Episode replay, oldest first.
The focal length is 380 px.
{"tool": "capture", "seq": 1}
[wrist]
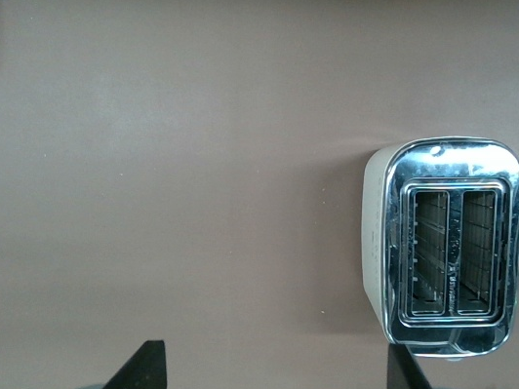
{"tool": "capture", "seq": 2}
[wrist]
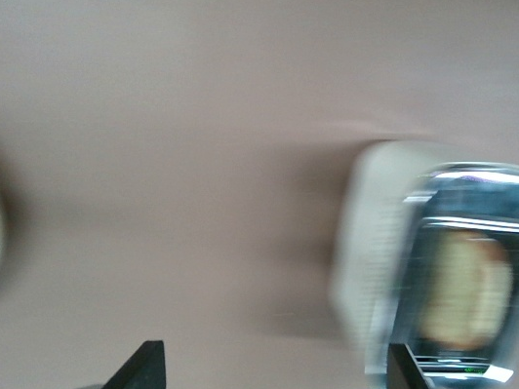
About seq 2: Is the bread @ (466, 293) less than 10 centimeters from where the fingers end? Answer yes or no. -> no
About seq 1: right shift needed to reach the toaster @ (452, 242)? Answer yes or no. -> yes
